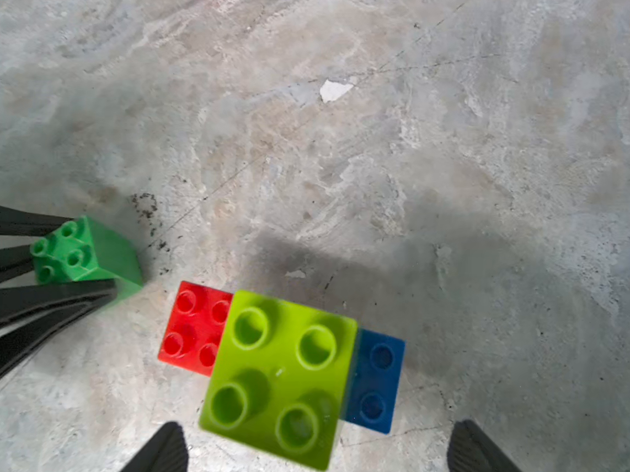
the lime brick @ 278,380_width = 3.1 centimeters.
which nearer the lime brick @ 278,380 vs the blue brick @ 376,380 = The lime brick.
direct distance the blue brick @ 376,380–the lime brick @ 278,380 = 6.5 centimeters.
